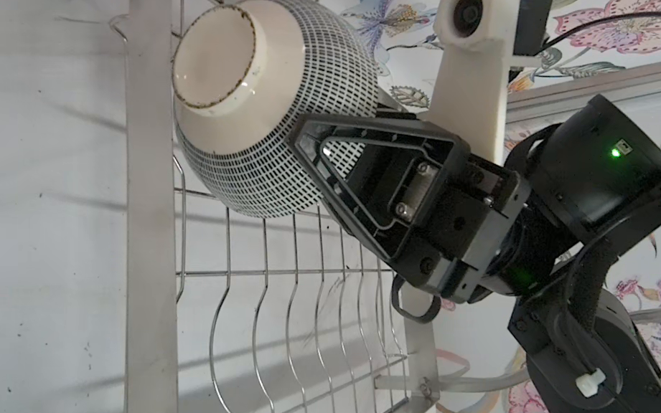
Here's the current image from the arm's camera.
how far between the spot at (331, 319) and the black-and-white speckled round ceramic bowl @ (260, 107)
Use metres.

0.296 m

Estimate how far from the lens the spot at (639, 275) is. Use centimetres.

69.6 cm

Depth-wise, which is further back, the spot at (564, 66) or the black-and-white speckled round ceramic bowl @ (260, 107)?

the spot at (564, 66)

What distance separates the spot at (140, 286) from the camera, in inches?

8.1 in

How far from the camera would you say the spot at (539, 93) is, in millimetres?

748 mm

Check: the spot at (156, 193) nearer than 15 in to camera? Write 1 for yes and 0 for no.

1

